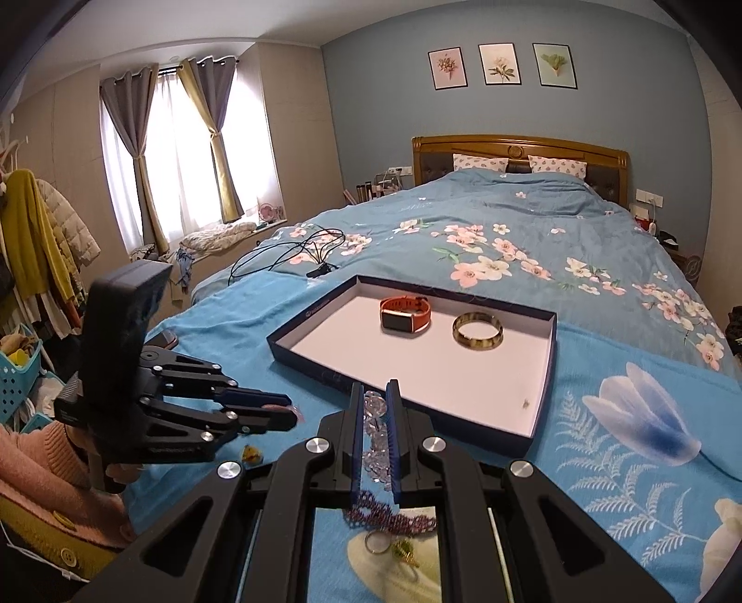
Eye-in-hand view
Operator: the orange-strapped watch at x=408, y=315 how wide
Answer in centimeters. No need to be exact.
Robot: 6 cm
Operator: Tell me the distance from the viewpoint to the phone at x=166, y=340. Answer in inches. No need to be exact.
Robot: 16 in
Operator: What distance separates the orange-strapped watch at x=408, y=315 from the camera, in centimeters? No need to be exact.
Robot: 34 cm
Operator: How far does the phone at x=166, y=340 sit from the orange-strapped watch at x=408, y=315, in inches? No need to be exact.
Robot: 16 in
